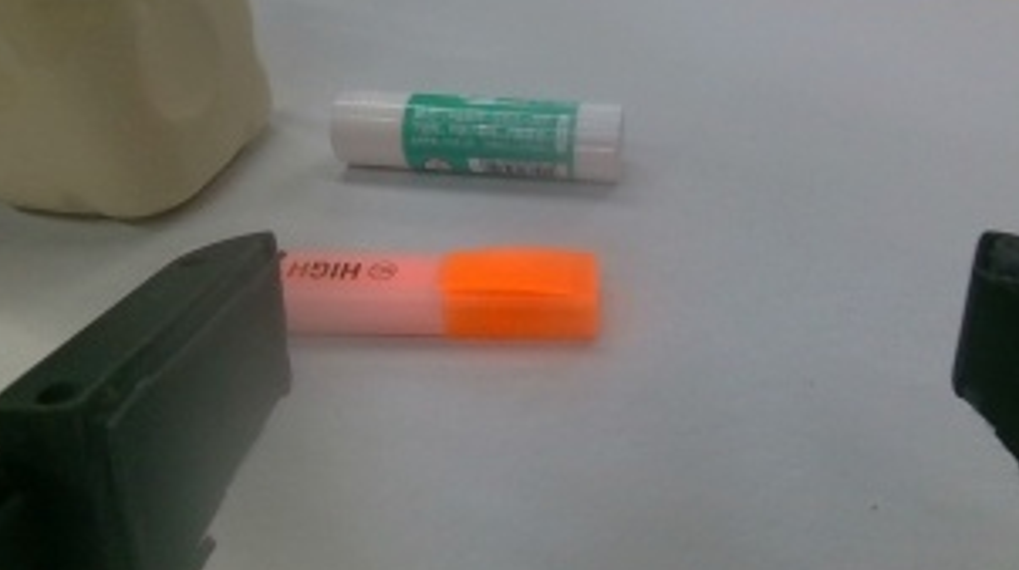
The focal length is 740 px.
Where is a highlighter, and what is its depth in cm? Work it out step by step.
Position in the image: (440, 295)
Endpoints: (440, 335), (442, 257)
Span in the image = sqrt((442 - 440)^2 + (335 - 257)^2) = 78 px
True span: about 2.0 cm
Depth = focal length * true span / span in the image = 740 * 2.0 / 78 = 19.0 cm
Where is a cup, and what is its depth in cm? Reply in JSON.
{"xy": [59, 11], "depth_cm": 18.4}
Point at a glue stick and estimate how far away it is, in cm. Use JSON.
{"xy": [480, 133], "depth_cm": 23.5}
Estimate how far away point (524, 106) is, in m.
0.236
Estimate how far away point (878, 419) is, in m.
0.167
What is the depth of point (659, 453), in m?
0.161
